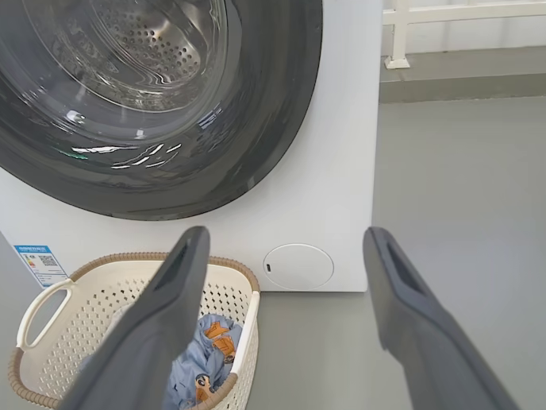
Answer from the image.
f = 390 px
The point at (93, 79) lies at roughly 18.9 inches from the camera.
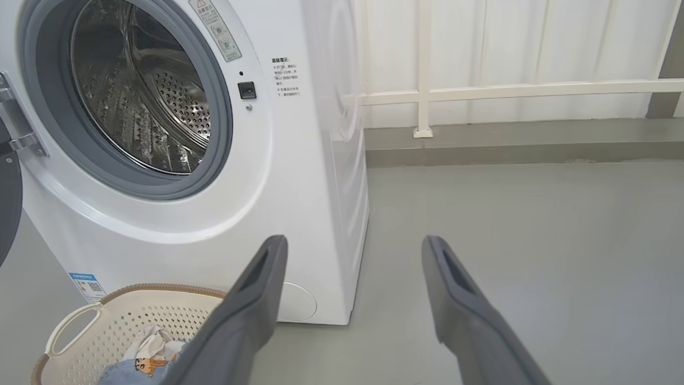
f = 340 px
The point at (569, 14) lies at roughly 41.0 inches from the camera.
